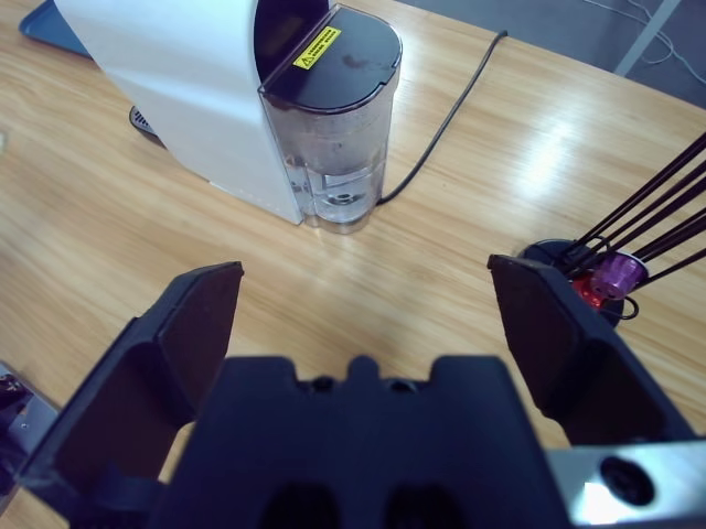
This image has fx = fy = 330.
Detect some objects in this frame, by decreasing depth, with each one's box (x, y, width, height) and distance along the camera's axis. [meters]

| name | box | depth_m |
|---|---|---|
| blue tray | [19, 0, 71, 57] | 0.510 |
| purple coffee capsule | [590, 252, 59, 48] | 0.232 |
| white coffee machine | [56, 0, 346, 233] | 0.214 |

